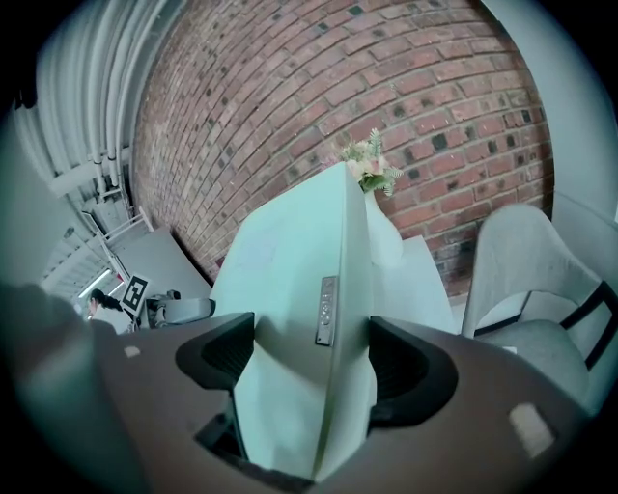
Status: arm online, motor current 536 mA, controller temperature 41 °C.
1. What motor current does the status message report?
536 mA
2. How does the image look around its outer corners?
Dark, with fisheye distortion
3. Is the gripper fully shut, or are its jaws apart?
The gripper is open, with its jaws apart on either side of a pale object.
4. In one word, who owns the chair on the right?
Unknown
5. Which of the spot at 290,280 or the spot at pixel 187,155 is the shorter distance from the camera?
For the spot at 290,280 versus the spot at pixel 187,155, closer to the camera is the spot at 290,280.
6. which is nearer, the spot at pixel 225,363 or the spot at pixel 311,127
For the spot at pixel 225,363 versus the spot at pixel 311,127, closer to the camera is the spot at pixel 225,363.
